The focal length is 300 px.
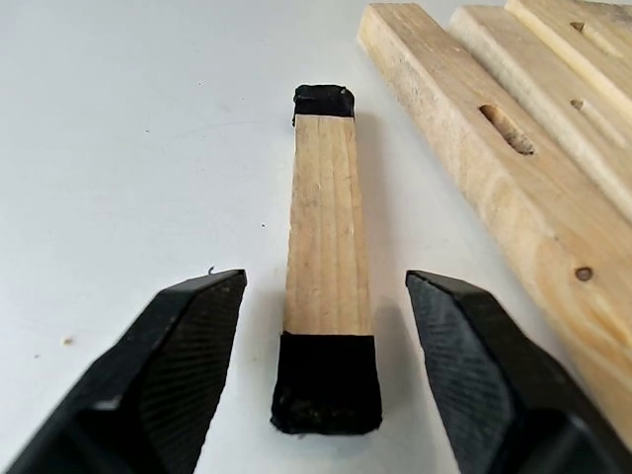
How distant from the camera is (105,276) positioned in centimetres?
9.7

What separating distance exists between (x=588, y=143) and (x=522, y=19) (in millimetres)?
106

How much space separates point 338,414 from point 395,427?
0.059 ft

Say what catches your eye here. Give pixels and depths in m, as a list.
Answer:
- loose bar (326, 222): 0.103 m

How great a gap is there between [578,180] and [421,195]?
51 mm

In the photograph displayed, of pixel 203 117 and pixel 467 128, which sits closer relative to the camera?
pixel 467 128

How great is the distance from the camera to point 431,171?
13.0cm

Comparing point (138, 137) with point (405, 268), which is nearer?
point (405, 268)

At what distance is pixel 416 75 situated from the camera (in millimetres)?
131

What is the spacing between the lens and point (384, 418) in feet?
0.268

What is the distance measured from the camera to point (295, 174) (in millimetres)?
113

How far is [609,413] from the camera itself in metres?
0.079

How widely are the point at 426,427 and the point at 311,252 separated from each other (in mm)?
59

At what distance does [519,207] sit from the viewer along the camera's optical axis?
9.8 centimetres

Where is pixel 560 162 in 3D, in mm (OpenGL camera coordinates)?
(85, 35, -107)

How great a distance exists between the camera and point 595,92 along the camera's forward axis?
0.134 metres

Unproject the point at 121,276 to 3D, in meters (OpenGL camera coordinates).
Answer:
(-0.065, -0.006, -0.098)

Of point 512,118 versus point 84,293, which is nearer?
point 84,293
